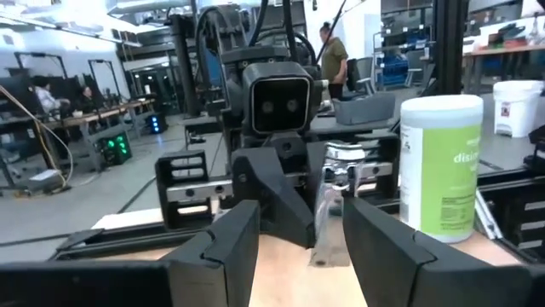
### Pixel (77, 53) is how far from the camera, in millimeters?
4635 mm

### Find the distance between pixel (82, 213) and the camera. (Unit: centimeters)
273.9 cm

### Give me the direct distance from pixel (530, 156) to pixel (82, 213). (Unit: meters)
3.335 m

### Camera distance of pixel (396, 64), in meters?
5.289 m

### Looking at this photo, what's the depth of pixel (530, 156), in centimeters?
57.8 cm

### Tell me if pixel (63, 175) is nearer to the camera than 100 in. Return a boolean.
false

